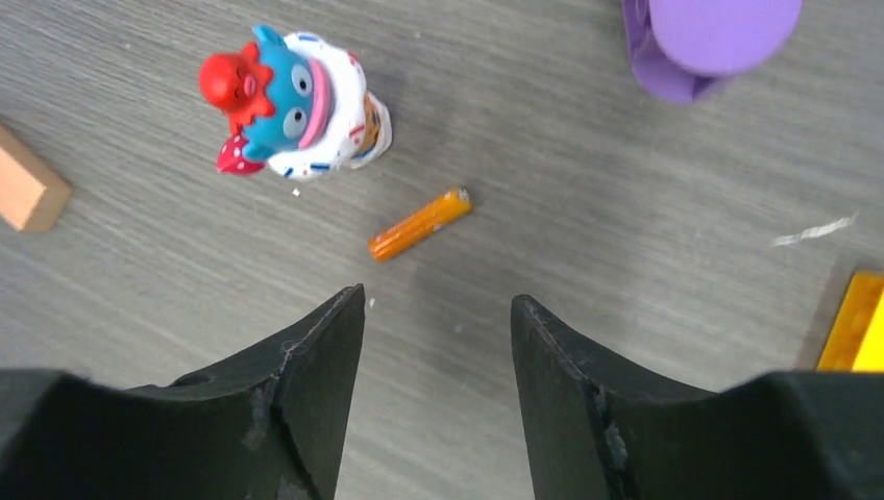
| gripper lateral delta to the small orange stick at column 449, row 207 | right 0.5 cm |
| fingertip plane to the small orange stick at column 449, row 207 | 3.6 cm |
